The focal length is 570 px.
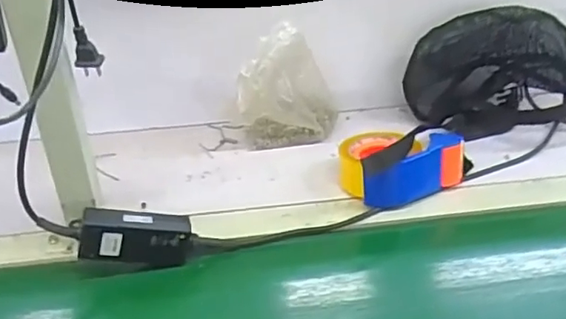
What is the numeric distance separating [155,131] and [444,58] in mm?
476

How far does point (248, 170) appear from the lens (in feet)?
2.640

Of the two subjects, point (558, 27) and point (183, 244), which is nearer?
point (183, 244)

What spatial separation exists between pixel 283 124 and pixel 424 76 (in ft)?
0.772

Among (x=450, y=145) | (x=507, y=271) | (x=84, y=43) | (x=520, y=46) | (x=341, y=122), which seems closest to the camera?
(x=84, y=43)

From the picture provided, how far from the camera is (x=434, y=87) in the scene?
2.957 ft

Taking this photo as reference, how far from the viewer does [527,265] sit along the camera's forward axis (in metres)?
0.639

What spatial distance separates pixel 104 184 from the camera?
782mm

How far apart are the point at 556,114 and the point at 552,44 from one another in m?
0.107

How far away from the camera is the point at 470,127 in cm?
89.8

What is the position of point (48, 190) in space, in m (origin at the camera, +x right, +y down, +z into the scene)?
(-0.247, 0.032, 0.605)

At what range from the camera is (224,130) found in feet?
2.988

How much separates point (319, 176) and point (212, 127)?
22.5 centimetres

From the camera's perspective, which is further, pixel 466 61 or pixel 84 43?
pixel 466 61

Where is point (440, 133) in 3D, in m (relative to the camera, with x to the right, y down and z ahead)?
(0.206, -0.034, 0.752)

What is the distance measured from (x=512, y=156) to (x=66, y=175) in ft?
1.935

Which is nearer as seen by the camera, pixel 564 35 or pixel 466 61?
pixel 564 35

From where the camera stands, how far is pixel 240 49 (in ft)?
3.316

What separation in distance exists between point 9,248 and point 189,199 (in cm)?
21.9

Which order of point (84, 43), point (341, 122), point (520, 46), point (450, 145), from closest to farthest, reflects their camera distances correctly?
point (84, 43)
point (450, 145)
point (520, 46)
point (341, 122)

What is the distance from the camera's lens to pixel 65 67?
1.855 feet

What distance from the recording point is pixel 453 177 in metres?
0.741

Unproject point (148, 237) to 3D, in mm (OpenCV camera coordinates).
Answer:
(-146, 84, 622)
